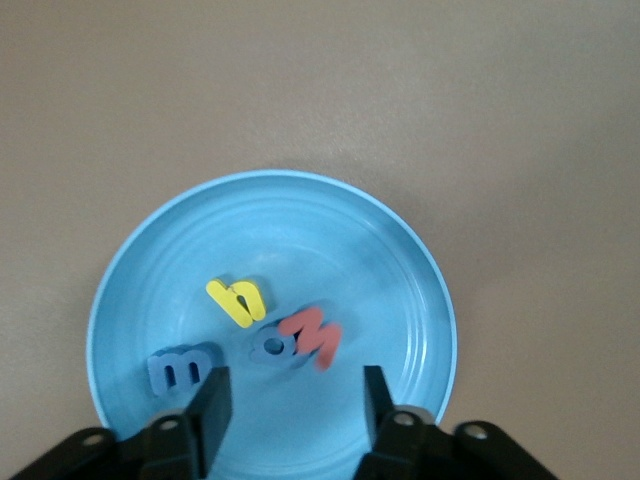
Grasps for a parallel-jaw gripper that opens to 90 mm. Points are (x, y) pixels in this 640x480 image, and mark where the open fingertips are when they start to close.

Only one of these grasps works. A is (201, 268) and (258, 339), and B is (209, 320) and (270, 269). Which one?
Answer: B

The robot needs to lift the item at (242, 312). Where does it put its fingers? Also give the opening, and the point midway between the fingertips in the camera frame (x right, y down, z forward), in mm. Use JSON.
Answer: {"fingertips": [[212, 321], [269, 270]], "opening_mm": 44, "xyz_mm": [-46, 31, 222]}

